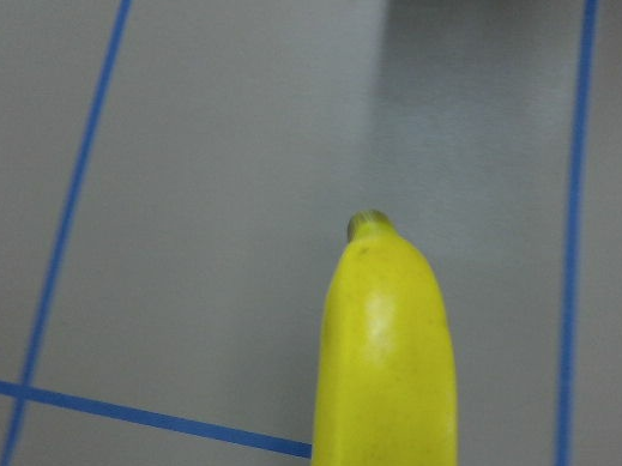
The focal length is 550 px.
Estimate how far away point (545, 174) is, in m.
0.429
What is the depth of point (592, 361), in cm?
39.6
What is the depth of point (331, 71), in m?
0.464
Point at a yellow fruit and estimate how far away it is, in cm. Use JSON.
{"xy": [385, 455], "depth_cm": 12.9}
